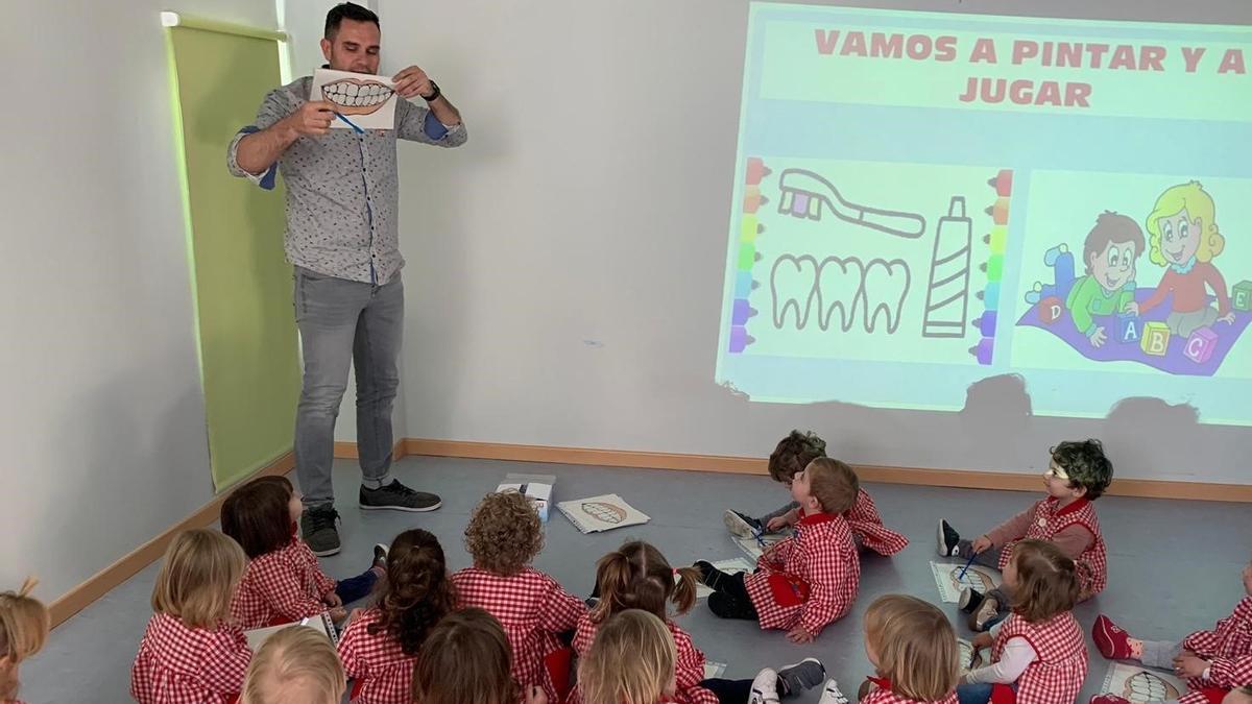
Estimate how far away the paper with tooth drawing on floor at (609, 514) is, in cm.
363.5
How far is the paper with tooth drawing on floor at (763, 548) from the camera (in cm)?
343.4
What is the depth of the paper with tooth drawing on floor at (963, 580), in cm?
323.4
